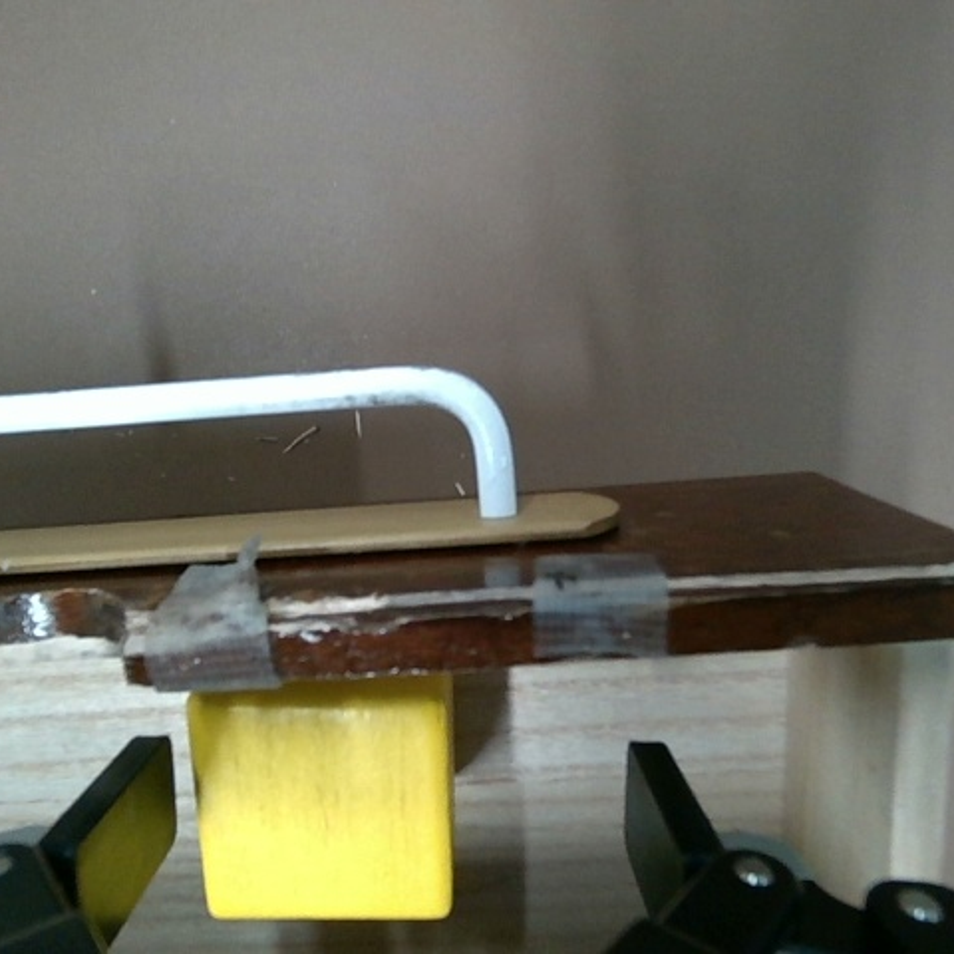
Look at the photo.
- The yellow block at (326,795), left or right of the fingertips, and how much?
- 0.015 meters left
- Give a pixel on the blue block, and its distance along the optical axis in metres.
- Not found
